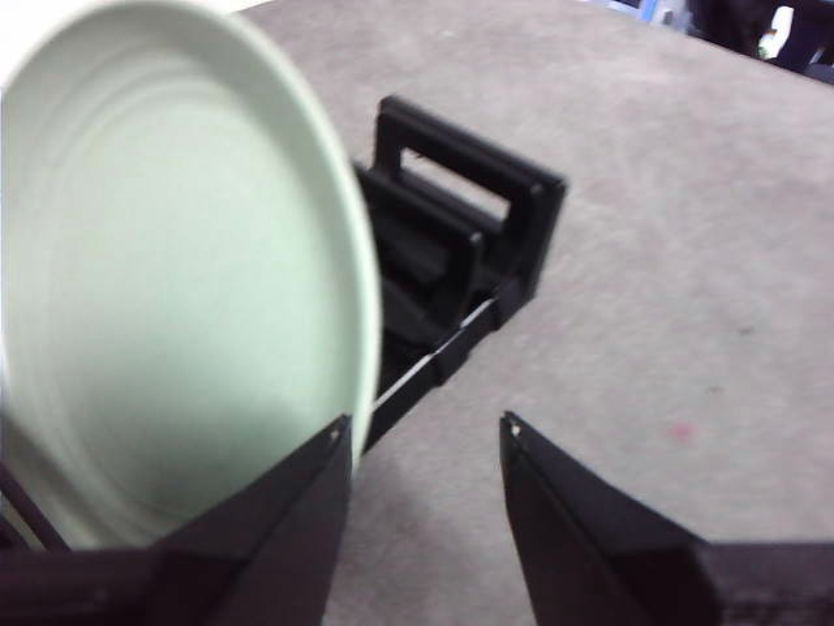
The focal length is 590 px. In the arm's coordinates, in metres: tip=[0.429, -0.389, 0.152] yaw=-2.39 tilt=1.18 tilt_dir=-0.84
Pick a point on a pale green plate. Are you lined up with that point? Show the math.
Pale green plate: at (192, 292)
Where the gripper would land if lowered straight down: below the image
Offset right in the image ≈ -0.077 m
Offset up in the image ≈ 0.069 m
Image right, in the arm's axes = (cos(yaw), sin(yaw)) = (cos(-2.39), sin(-2.39)) = (-0.731, -0.683)
Image up, in the arm's axes = (-sin(yaw), cos(yaw)) = (0.683, -0.731)
Move = offset right · image right + offset up · image up = -0.077 · (-0.731, -0.683) + 0.069 · (0.683, -0.731) = (0.103, 0.002) m
Target = tip + move = (0.429, -0.389) + (0.103, 0.002) = (0.532, -0.387) m
Distance to move = √(0.103² + 0.002²) = 0.103 m
Lined up (within 0.02 m)? 0.103 ≥ 0.02, so no
